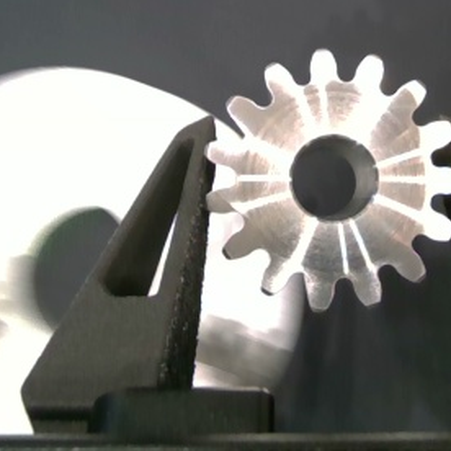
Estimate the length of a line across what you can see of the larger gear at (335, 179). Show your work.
Physical size ≈ 4.1 cm
Edge pixels: (335, 62), (335, 281)
Size in pixels = 281 − 62 = 219 px
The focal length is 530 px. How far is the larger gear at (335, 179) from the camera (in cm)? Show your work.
Distance from the camera = focal length × physical size / size in pixels = 530 × 4.1 / 219 = 9.9 cm
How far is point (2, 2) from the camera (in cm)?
19.1
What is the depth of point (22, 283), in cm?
18.4
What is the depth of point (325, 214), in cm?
9.9
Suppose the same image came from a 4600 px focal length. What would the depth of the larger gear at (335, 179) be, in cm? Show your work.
Distance from the camera = focal length × physical size / size in pixels = 4600 × 4.1 / 219 = 86.1 cm
